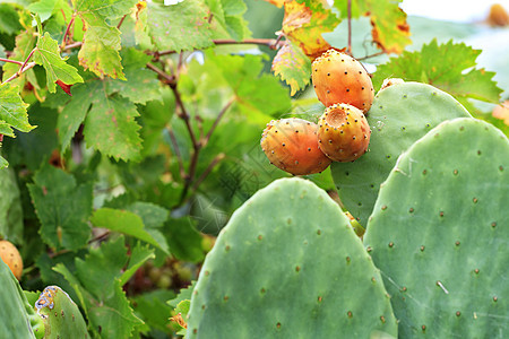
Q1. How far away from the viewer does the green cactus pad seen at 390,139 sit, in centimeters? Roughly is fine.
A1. 94

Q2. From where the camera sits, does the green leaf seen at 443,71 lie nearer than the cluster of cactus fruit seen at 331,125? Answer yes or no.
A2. No

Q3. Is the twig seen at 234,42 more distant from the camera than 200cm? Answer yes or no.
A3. No

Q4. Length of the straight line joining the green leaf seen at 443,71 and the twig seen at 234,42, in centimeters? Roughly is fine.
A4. 25

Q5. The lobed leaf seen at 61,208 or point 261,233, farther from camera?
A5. lobed leaf seen at 61,208

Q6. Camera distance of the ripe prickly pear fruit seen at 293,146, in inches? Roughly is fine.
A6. 36

